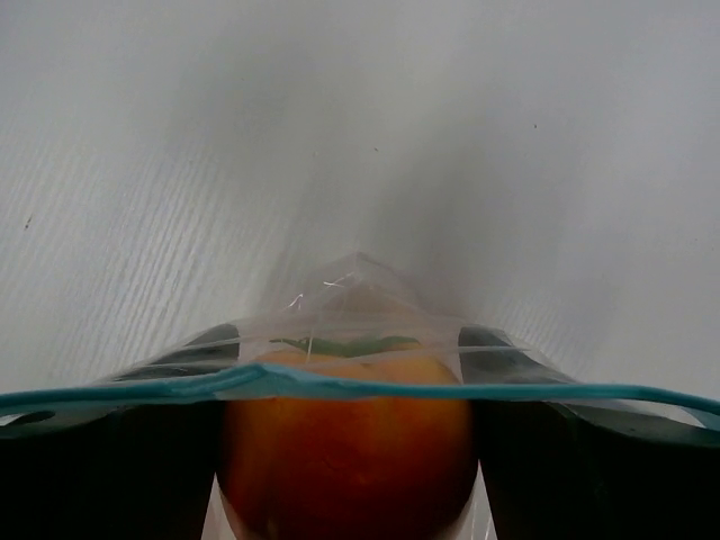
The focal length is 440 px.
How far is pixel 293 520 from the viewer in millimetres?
91

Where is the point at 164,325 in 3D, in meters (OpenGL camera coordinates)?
(-0.081, -0.022, -0.183)

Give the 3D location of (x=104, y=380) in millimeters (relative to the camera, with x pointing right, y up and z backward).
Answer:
(-107, -45, -182)

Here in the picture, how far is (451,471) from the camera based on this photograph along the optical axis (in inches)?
3.83

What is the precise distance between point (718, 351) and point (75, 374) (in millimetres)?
260

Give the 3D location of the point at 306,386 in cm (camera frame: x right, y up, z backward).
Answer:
(-1.2, -2.4, -9.5)

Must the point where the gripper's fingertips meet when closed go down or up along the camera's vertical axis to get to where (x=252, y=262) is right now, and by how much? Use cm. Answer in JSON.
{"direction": "up", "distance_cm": 2.5}

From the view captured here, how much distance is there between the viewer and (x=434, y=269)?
17.4 cm

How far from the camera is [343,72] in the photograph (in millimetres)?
175

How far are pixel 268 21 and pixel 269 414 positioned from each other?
15.6cm

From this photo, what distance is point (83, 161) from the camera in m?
0.183

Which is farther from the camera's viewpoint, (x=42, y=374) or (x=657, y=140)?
(x=42, y=374)

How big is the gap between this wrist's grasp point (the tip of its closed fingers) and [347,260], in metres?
0.037

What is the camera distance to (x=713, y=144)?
16.5 cm

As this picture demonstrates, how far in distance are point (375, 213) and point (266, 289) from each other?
0.054 metres

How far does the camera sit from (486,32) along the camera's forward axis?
17.0cm

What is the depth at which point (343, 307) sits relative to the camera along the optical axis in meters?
0.177

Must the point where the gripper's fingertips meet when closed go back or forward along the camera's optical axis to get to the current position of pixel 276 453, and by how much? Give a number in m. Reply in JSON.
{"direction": "back", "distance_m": 0.057}

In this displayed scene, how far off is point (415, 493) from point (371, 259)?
3.88 inches

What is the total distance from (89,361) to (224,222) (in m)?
0.084

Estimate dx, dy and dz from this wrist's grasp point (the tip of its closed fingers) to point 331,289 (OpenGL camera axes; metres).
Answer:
(-0.008, 0.014, -0.028)

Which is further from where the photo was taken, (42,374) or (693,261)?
(42,374)

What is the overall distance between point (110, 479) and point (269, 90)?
0.498ft

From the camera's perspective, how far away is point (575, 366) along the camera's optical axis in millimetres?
171
